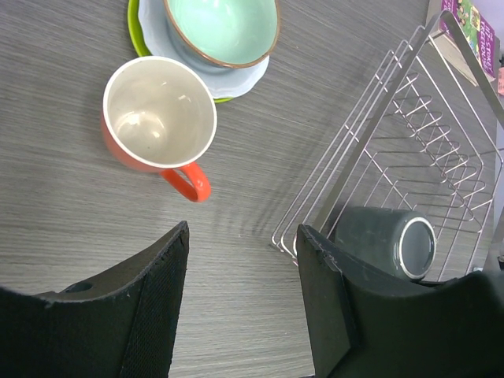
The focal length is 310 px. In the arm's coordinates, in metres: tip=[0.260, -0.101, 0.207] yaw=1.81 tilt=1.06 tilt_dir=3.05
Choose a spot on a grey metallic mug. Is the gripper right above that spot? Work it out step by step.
Grey metallic mug: pixel (394, 240)
Going straight down, the gripper lands at: (154, 223)
Gap right in the picture ≈ 0.239 m
Gap up in the picture ≈ -0.020 m
Picture right, in the arm's axes = (cos(yaw), sin(yaw)) = (cos(1.81), sin(1.81)) = (-0.237, 0.972)
Picture up, in the arm's axes = (-sin(yaw), cos(yaw)) = (-0.972, -0.237)
Move = gap right * picture right + gap up * picture up = 0.239 * (-0.237, 0.972) + (-0.020) * (-0.972, -0.237) = (-0.037, 0.237) m
New position = tip + move = (0.260, -0.101) + (-0.037, 0.237) = (0.223, 0.136) m
Distance to move = sqrt((-0.037)^2 + 0.237^2) = 0.240 m
Lined up (within 0.02 m)? 0.240 >= 0.02, so no
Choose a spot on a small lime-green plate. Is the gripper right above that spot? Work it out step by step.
Small lime-green plate: pixel (134, 25)
Going straight down, the gripper lands at: (154, 223)
Gap right in the picture ≈ -0.031 m
Gap up in the picture ≈ 0.191 m
Picture right, in the arm's axes = (cos(yaw), sin(yaw)) = (cos(1.81), sin(1.81)) = (-0.237, 0.972)
Picture up, in the arm's axes = (-sin(yaw), cos(yaw)) = (-0.972, -0.237)
Move = gap right * picture right + gap up * picture up = -0.031 * (-0.237, 0.972) + 0.191 * (-0.972, -0.237) = (-0.178, -0.075) m
New position = tip + move = (0.260, -0.101) + (-0.178, -0.075) = (0.082, -0.176) m
Distance to move = sqrt((-0.178)^2 + (-0.075)^2) = 0.193 m
Lined up (within 0.02 m)? 0.193 >= 0.02, so no
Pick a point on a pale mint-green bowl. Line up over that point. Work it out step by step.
Pale mint-green bowl: pixel (230, 33)
Going straight down, the gripper lands at: (154, 223)
Gap right in the picture ≈ 0.070 m
Gap up in the picture ≈ 0.210 m
Picture right, in the arm's axes = (cos(yaw), sin(yaw)) = (cos(1.81), sin(1.81)) = (-0.237, 0.972)
Picture up, in the arm's axes = (-sin(yaw), cos(yaw)) = (-0.972, -0.237)
Move = gap right * picture right + gap up * picture up = 0.070 * (-0.237, 0.972) + 0.210 * (-0.972, -0.237) = (-0.221, 0.018) m
New position = tip + move = (0.260, -0.101) + (-0.221, 0.018) = (0.039, -0.083) m
Distance to move = sqrt((-0.221)^2 + 0.018^2) = 0.222 m
Lined up to begin with (within 0.02 m)? 0.222 >= 0.02, so no
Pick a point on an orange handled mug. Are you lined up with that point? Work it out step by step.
Orange handled mug: pixel (160, 114)
Going straight down, the gripper lands at: (154, 223)
Gap right in the picture ≈ 0.000 m
Gap up in the picture ≈ 0.109 m
Picture right, in the arm's axes = (cos(yaw), sin(yaw)) = (cos(1.81), sin(1.81)) = (-0.237, 0.972)
Picture up, in the arm's axes = (-sin(yaw), cos(yaw)) = (-0.972, -0.237)
Move = gap right * picture right + gap up * picture up = 0.000 * (-0.237, 0.972) + 0.109 * (-0.972, -0.237) = (-0.106, -0.026) m
New position = tip + move = (0.260, -0.101) + (-0.106, -0.026) = (0.154, -0.127) m
Distance to move = sqrt((-0.106)^2 + (-0.026)^2) = 0.109 m
Lined up (within 0.02 m)? 0.109 >= 0.02, so no
